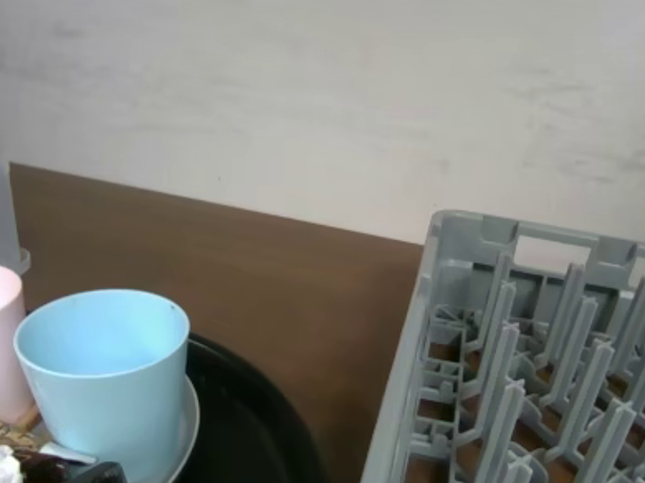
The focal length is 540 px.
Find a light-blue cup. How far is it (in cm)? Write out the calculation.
Location: (101, 341)
Endpoints: (94, 453), (104, 289)
Size in the image = sqrt((104 - 94)^2 + (453 - 289)^2) = 164 px
True size: about 8.5 cm
Distance = focal length * true size / size in the image = 540 * 8.5 / 164 = 28.0 cm
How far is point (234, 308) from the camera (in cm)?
46.8
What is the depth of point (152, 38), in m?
0.60
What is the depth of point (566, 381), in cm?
39.7
